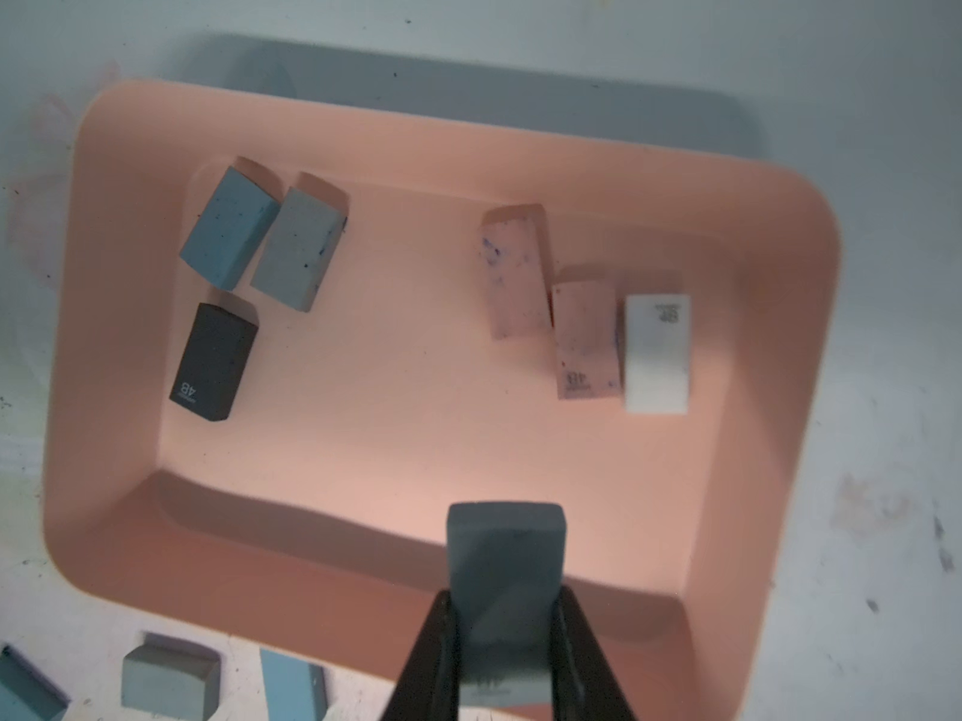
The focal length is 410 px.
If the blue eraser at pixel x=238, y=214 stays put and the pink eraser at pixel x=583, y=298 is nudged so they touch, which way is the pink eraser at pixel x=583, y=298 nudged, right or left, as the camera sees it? Left.
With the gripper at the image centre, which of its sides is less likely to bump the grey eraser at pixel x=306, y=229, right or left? Right.
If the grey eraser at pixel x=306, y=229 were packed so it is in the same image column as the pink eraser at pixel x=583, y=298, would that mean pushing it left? No.
